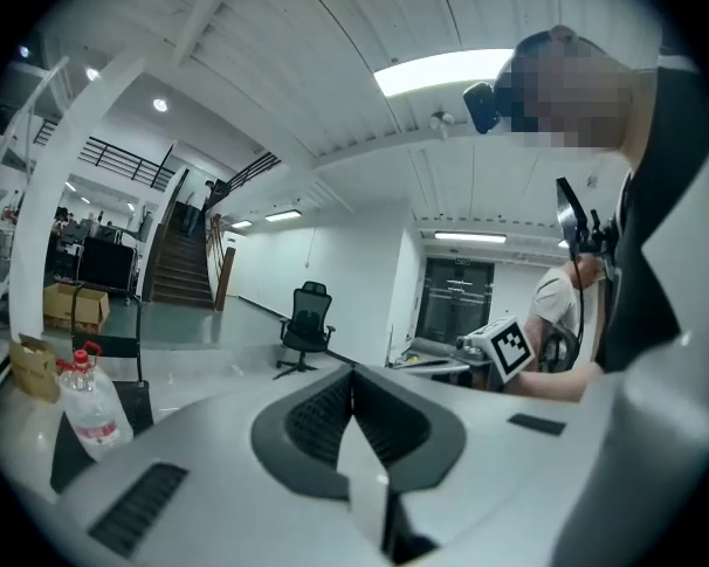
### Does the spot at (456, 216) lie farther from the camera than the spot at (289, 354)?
Yep.

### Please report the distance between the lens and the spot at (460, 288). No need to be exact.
About 4.5 m.

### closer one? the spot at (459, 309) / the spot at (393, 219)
The spot at (393, 219).

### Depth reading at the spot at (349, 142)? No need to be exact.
About 1.8 m.

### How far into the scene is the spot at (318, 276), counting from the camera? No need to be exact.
About 3.4 m.

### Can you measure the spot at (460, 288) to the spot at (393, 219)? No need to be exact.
About 3.1 m.

